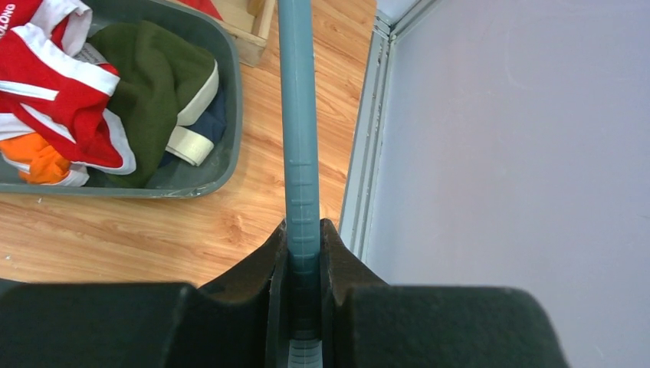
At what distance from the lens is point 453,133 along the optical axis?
0.52 metres

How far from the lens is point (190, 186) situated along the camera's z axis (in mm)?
427

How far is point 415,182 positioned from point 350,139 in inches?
5.41

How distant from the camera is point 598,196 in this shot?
31.2cm

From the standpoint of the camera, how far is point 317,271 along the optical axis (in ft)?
0.35

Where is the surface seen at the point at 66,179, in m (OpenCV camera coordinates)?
(-0.256, -0.003, 0.328)

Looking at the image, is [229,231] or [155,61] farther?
[229,231]

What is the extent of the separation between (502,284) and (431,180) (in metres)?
0.20

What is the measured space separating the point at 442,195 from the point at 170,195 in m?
0.37

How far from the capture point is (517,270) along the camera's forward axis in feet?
1.16

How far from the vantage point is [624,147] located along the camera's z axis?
308 mm

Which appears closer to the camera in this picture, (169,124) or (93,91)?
(93,91)

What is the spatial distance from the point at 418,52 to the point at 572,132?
0.41 metres

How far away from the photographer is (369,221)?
0.60 m

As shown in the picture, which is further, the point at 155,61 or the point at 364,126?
the point at 364,126

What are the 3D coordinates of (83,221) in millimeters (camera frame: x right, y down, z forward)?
(-264, 44, 363)

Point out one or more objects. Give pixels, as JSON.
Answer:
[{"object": "teal hanger", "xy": [297, 115]}]

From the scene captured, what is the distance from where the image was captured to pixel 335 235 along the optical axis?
4.66 inches
